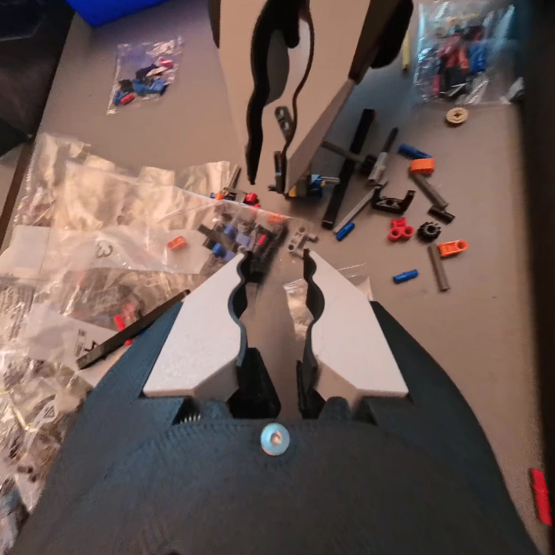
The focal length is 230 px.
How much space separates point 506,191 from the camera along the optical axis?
0.155m

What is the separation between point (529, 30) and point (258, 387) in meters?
0.307

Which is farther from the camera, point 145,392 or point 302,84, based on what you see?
point 302,84

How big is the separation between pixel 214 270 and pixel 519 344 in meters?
0.201

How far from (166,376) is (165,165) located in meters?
0.235

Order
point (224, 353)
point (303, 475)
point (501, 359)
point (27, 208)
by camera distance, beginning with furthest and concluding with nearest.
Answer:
point (27, 208)
point (501, 359)
point (224, 353)
point (303, 475)

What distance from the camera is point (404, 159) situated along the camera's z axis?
0.176 meters

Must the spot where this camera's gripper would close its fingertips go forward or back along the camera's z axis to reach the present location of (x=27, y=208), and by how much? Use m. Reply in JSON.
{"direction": "forward", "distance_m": 0.080}

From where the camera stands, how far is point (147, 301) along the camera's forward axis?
198 millimetres

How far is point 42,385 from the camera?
17.9 centimetres

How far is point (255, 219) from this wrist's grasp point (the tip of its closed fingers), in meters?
0.048

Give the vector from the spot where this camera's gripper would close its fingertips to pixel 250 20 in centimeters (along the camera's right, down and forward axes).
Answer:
(-1.3, -10.2, -4.5)

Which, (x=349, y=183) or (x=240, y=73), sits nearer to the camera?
(x=240, y=73)

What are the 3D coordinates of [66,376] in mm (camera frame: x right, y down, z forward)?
(-164, 77, 181)

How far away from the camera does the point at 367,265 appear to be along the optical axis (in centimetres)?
16.9

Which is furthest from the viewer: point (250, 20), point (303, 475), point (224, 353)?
point (250, 20)

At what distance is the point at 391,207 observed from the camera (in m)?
0.163

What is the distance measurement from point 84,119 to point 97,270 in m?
0.211

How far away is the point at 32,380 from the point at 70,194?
0.175m

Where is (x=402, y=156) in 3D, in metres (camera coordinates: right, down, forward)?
(0.095, -0.092, 0.177)

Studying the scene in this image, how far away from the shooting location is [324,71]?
0.348 feet

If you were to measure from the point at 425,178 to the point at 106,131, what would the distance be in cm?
33.3

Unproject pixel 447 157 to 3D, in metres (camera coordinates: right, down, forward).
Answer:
(0.123, -0.086, 0.169)

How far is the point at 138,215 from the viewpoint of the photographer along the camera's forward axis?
0.224 metres

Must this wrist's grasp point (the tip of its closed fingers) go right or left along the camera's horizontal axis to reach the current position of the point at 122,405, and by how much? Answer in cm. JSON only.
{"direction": "left", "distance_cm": 3.9}

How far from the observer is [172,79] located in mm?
253
